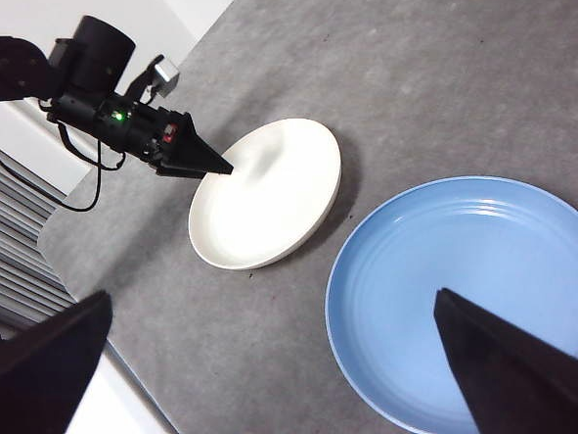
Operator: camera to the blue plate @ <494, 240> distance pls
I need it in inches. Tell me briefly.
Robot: Maybe 13.4 inches.
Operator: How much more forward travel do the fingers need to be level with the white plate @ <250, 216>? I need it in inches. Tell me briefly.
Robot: 14.3 inches along the approach axis.
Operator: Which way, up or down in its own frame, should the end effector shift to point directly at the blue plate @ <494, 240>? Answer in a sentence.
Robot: In the gripper's frame, pointing straight at the blue plate @ <494, 240> requires the gripper to move down.
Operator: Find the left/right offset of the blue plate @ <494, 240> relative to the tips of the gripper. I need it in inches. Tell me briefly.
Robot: 6.7 inches right to line up with the blue plate @ <494, 240>.
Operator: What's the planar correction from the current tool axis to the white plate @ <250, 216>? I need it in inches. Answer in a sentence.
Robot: In the gripper frame, pointing the fingers straight at the white plate @ <250, 216> calls for a shift of 1.0 inches left and 5.2 inches down.
